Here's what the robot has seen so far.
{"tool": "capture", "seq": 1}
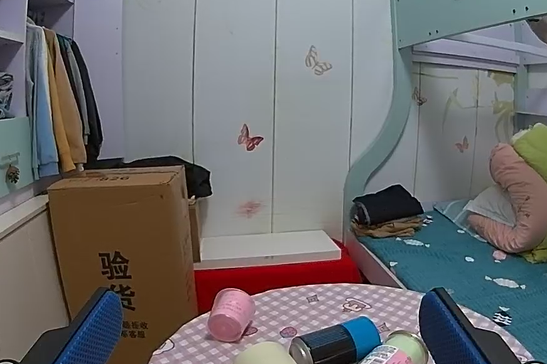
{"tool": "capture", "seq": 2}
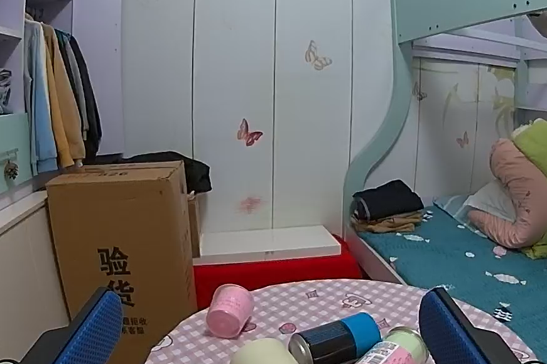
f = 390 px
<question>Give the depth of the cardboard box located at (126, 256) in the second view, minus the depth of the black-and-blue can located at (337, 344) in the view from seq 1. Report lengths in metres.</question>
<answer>0.710 metres</answer>
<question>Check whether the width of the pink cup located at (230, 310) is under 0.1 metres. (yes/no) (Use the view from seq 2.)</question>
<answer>yes</answer>
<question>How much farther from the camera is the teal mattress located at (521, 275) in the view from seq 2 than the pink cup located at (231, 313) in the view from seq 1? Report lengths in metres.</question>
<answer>0.657 metres</answer>
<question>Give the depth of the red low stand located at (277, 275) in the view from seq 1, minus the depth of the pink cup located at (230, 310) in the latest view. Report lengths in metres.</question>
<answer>1.062 metres</answer>
